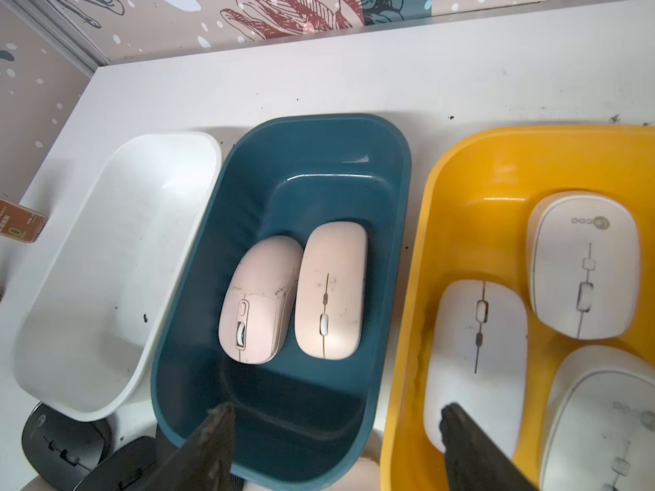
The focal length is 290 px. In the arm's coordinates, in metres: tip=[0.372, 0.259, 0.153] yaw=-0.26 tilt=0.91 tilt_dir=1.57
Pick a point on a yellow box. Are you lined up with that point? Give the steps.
Yellow box: pixel (552, 146)
Going straight down, the gripper lands at: (378, 406)
Error right in the picture ≈ 0.120 m
Error up in the picture ≈ 0.147 m
Picture right, in the arm's axes = (cos(yaw), sin(yaw)) = (cos(-0.26), sin(-0.26)) = (0.966, -0.257)
Picture up, in the arm's axes = (-sin(yaw), cos(yaw)) = (0.257, 0.966)
Move = error right * picture right + error up * picture up = 0.120 * (0.966, -0.257) + 0.147 * (0.257, 0.966) = (0.154, 0.111) m
Goal = tip + move = (0.372, 0.259) + (0.154, 0.111) = (0.526, 0.370) m
Distance to move = sqrt(0.154^2 + 0.111^2) = 0.190 m
Lined up (within 0.02 m)? 0.190 >= 0.02, so no
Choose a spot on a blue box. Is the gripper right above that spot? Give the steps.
Blue box: pixel (316, 133)
Going straight down, the gripper lands at: (378, 406)
Error right in the picture ≈ -0.047 m
Error up in the picture ≈ 0.202 m
Picture right, in the arm's axes = (cos(yaw), sin(yaw)) = (cos(-0.26), sin(-0.26)) = (0.966, -0.257)
Picture up, in the arm's axes = (-sin(yaw), cos(yaw)) = (0.257, 0.966)
Move = error right * picture right + error up * picture up = -0.047 * (0.966, -0.257) + 0.202 * (0.257, 0.966) = (0.007, 0.207) m
Goal = tip + move = (0.372, 0.259) + (0.007, 0.207) = (0.379, 0.466) m
Distance to move = sqrt(0.007^2 + 0.207^2) = 0.207 m
Lined up (within 0.02 m)? 0.207 >= 0.02, so no
